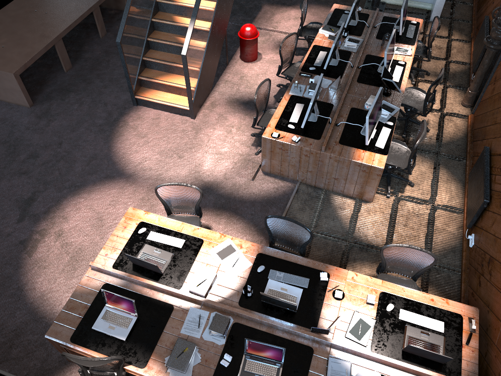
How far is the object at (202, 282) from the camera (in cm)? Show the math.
Endpoints: (210, 267), (195, 295)
True span ≈ 34.2 cm
Span in the image = √((210 − 195)² + (295 − 267)²) = 32 px
Focal length ≈ 430 px
Depth = focal length × true span ÷ span in the image = 430 × 34.2 ÷ 32 = 459.6 cm
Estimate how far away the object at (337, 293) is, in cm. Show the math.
Endpoints: (334, 287), (341, 299)
True span ≈ 15.3 cm
Span in the image = √((341 − 334)² + (299 − 287)²) = 14 px
Depth = focal length × true span ÷ span in the image = 430 × 15.3 ÷ 14 = 469.9 cm
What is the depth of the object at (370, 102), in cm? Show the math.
Endpoints: (373, 95), (365, 109)
True span ≈ 24.4 cm
Span in the image = √((373 − 365)² + (109 − 95)²) = 16 px
Depth = focal length × true span ÷ span in the image = 430 × 24.4 ÷ 16 = 655.8 cm
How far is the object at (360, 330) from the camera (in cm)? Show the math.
Endpoints: (366, 315), (356, 342)
True span ≈ 29.7 cm
Span in the image = √((366 − 356)² + (342 − 315)²) = 29 px
Depth = focal length × true span ÷ span in the image = 430 × 29.7 ÷ 29 = 440.4 cm
